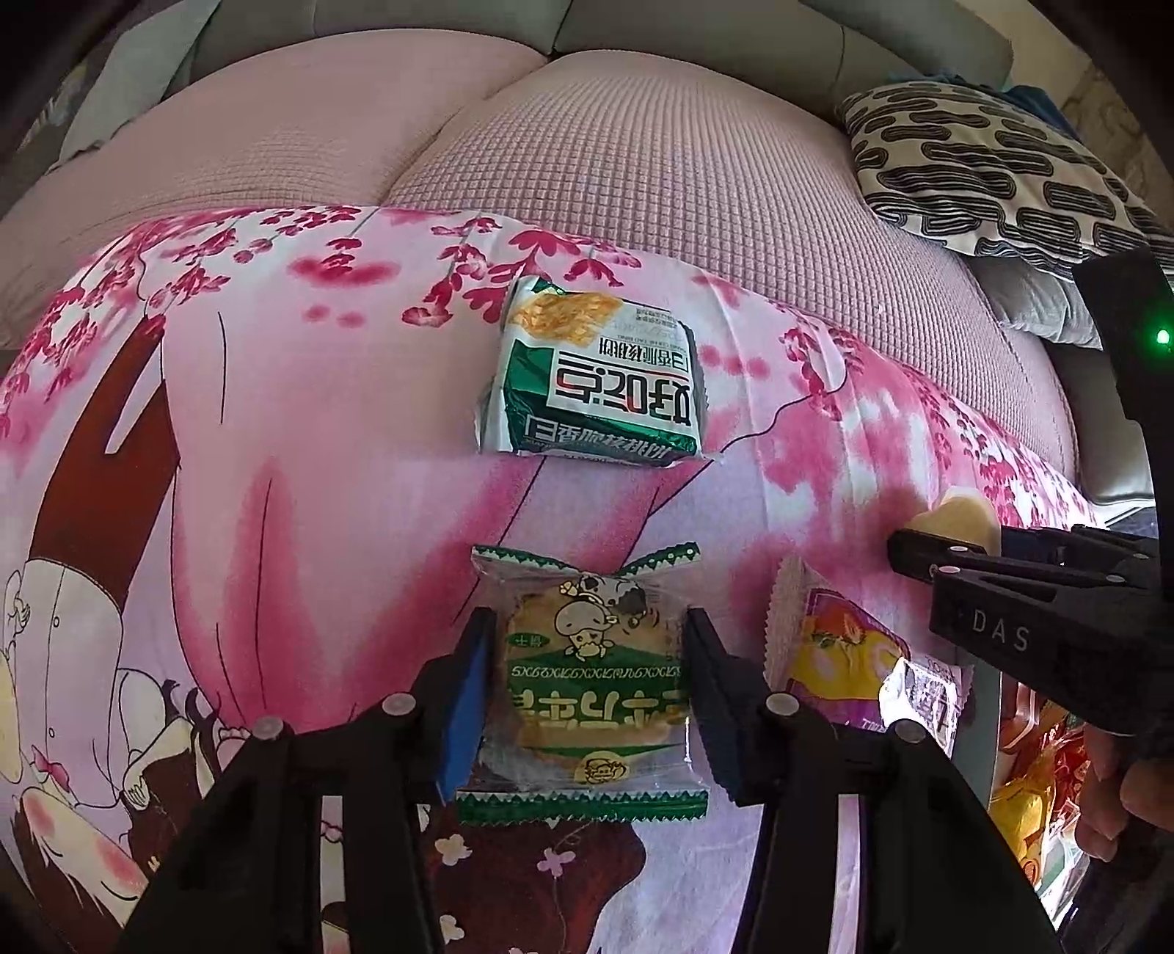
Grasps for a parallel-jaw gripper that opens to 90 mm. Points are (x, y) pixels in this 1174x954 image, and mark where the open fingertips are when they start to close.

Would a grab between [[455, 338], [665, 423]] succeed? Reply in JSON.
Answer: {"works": false, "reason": "finger_hits_object"}

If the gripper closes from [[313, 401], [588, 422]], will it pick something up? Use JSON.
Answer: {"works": false, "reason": "finger_hits_object"}

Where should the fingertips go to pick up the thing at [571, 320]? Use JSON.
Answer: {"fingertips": [[462, 363], [720, 412]]}

